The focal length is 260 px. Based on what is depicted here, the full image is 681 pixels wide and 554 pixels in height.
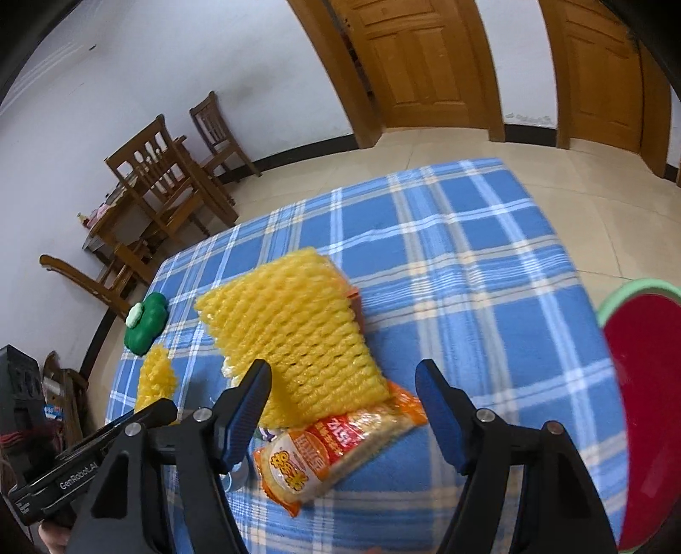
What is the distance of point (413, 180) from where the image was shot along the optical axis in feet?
0.826

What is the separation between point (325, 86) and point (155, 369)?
177.4 cm

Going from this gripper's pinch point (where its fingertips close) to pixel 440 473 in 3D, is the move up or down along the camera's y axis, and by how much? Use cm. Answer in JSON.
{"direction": "down", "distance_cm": 5.4}

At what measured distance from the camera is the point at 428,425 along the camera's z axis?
123 mm

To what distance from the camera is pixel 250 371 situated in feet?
0.326

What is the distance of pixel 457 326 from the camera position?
5.84 inches

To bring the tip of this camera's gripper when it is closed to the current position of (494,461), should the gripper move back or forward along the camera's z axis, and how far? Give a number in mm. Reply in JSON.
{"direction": "back", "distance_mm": 78}

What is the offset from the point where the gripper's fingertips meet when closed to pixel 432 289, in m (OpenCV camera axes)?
(0.061, -0.041, 0.041)

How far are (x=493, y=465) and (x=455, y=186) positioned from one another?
24.2 cm

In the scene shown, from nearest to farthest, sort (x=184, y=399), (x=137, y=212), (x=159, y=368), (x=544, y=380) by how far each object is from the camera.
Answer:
1. (x=544, y=380)
2. (x=159, y=368)
3. (x=184, y=399)
4. (x=137, y=212)

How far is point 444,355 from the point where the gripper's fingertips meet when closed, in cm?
6.1

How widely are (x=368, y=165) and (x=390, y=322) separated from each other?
59.14 inches

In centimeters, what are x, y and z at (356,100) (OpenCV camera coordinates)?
(9.9, -127.2, 135.3)

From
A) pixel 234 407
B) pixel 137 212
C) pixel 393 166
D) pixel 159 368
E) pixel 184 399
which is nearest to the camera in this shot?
pixel 234 407

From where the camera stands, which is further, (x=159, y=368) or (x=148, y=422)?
(x=159, y=368)

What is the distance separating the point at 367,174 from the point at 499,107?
91.0 cm

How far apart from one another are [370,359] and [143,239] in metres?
1.721

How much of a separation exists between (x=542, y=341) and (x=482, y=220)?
111 millimetres

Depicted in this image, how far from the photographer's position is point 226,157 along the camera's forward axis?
67.44 inches

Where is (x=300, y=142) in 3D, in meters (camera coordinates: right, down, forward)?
(-0.308, -1.164, 1.725)

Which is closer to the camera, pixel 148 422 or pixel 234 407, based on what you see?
pixel 234 407

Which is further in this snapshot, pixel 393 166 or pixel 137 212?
pixel 137 212

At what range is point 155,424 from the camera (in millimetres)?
128

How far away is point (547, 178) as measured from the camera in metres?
0.864

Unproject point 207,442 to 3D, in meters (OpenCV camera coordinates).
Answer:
(-0.041, 0.045, 0.063)

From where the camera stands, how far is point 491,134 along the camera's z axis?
1138mm

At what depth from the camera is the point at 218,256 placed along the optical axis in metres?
0.318
